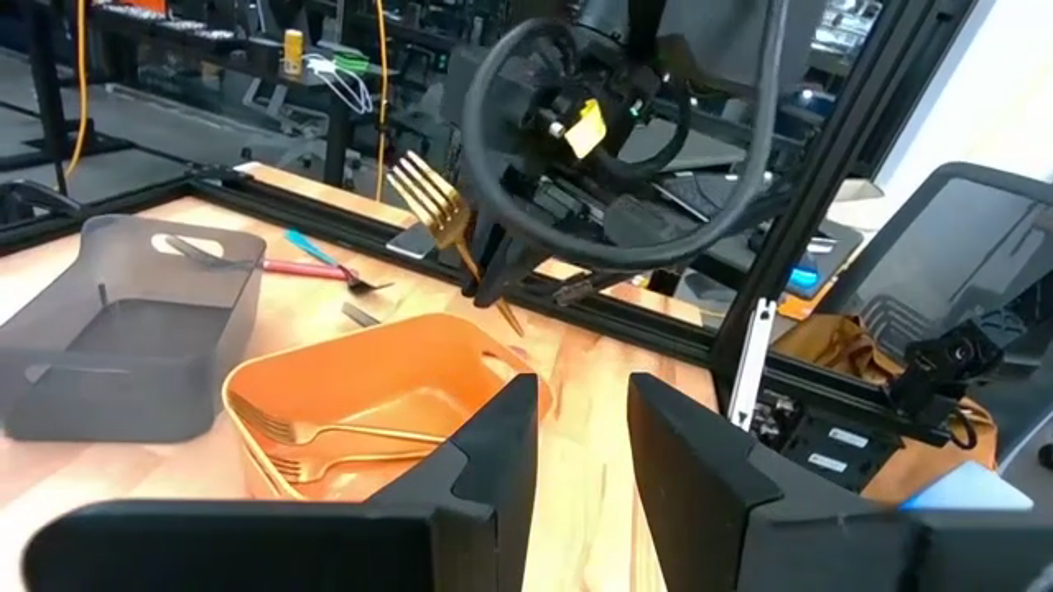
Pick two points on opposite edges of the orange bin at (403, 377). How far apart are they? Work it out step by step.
Actual span ≈ 21.1 cm
Edges: (241, 448), (530, 368)
Apparent span = √((530 − 241)² + (448 − 368)²) = 300 px
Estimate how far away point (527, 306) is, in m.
0.669
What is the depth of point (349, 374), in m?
0.415
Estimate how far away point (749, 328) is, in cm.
60.0
